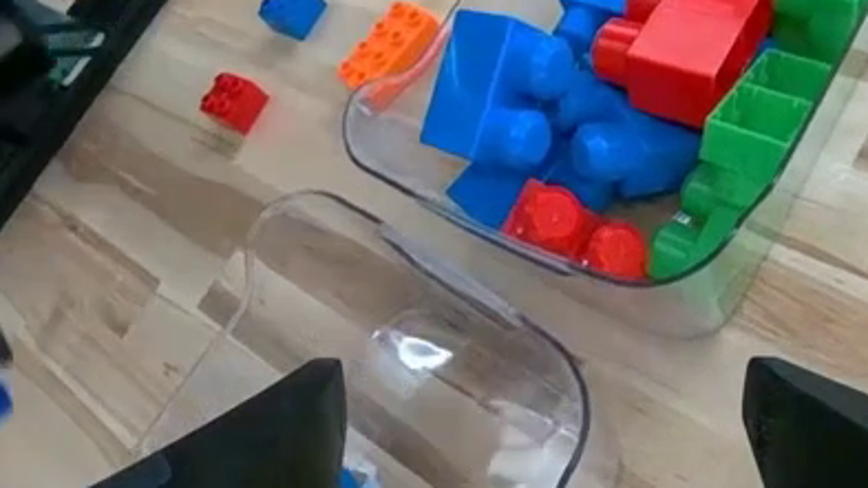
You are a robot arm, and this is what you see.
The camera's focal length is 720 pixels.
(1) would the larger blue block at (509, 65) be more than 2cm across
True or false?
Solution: true
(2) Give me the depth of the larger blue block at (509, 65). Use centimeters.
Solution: roughly 30.9cm
